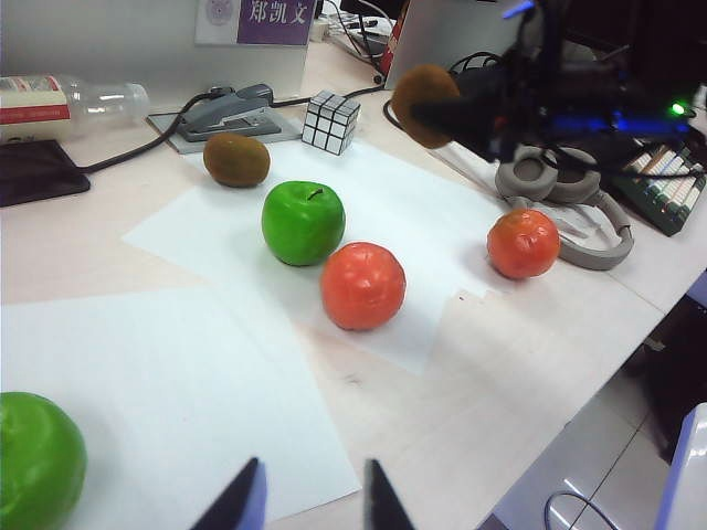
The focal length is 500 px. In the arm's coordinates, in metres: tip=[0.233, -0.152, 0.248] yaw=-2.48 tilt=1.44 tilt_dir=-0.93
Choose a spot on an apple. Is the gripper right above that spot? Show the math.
Apple: pixel (303, 221)
Spot straight below the gripper: below the image
Error right in the image ≈ -0.018 m
Error up in the image ≈ 0.331 m
Image right, in the arm's axes = (cos(yaw), sin(yaw)) = (cos(-2.48), sin(-2.48)) = (-0.789, -0.614)
Image up, in the arm's axes = (-sin(yaw), cos(yaw)) = (0.614, -0.789)
Move = error right × image right + error up × image up = -0.018 × (-0.789, -0.614) + 0.331 × (0.614, -0.789) = (0.217, -0.250) m
Goal = tip + move = (0.233, -0.152) + (0.217, -0.250) = (0.450, -0.402) m
Distance to move = √(0.217² + (-0.250)²) = 0.331 m
Lined up (within 0.02 m)? 0.331 ≥ 0.02, so no
